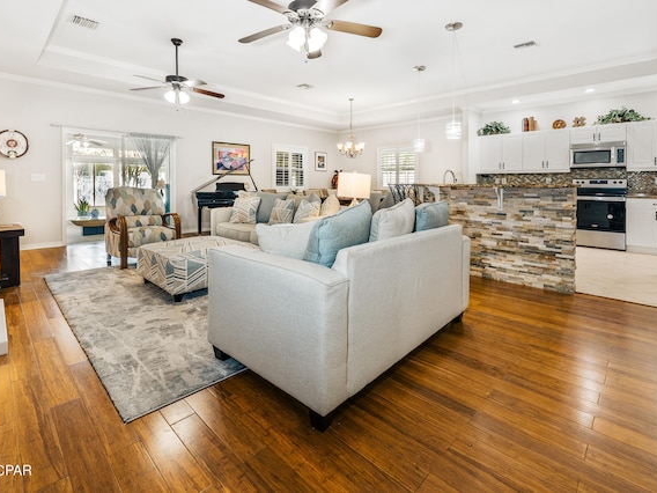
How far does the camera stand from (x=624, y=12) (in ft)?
13.1

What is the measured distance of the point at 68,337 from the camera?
258 centimetres

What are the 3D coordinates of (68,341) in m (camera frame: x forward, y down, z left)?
(2.50, 0.66, 1.78)

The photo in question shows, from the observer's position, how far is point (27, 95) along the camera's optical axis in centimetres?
549

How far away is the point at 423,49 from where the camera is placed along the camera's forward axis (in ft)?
16.2

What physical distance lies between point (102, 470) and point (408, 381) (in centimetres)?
148

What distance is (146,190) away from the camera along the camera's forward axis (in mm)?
5297

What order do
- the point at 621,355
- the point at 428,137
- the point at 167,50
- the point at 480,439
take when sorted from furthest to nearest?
the point at 428,137
the point at 167,50
the point at 621,355
the point at 480,439

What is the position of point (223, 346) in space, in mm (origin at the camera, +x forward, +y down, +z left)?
(2136, 579, 607)

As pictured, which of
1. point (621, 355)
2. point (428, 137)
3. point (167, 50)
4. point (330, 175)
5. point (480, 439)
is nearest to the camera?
point (480, 439)

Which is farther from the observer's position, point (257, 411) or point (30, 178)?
point (30, 178)

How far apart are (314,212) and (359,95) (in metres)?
3.60

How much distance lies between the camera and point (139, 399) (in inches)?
72.2

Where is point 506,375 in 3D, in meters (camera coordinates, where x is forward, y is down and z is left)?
(2.15, 0.74, -1.01)

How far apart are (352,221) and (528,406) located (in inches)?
49.5

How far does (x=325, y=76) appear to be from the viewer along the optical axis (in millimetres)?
6118

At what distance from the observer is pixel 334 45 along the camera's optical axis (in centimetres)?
478

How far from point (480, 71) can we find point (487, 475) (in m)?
6.02

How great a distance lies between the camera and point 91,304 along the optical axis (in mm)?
3224

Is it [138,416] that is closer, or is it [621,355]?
[138,416]

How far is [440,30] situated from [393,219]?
11.1 feet

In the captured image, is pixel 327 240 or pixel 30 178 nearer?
pixel 327 240

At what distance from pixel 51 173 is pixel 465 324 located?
644 cm
